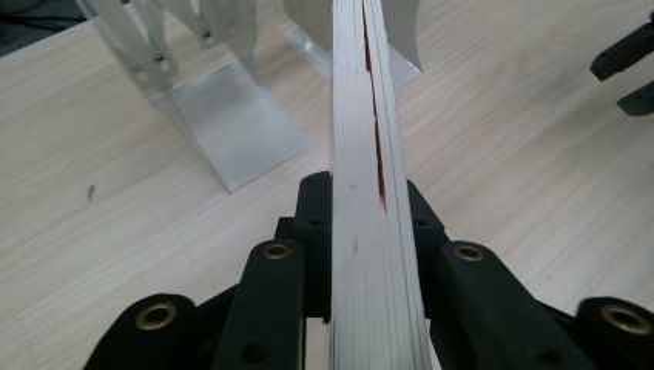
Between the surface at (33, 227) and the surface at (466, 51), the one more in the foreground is the surface at (33, 227).
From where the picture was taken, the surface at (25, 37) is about 1296 millimeters away.
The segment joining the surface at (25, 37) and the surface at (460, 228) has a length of 1749 millimeters.
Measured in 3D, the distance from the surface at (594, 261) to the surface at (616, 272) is 16 millimeters.
